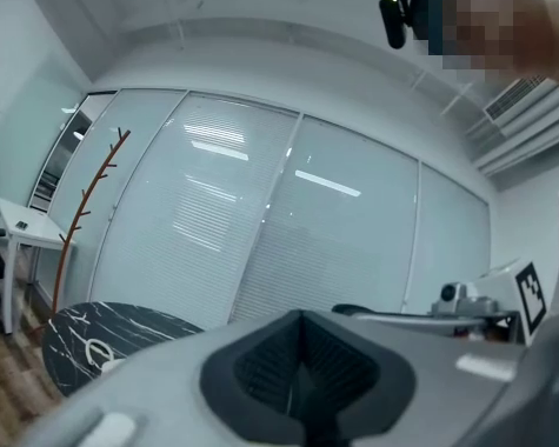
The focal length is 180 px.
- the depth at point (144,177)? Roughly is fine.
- 1.2 meters
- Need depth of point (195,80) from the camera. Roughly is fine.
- 1.4 meters
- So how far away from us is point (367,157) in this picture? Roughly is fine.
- 1.3 meters
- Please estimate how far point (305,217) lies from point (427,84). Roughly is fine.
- 2.5 meters
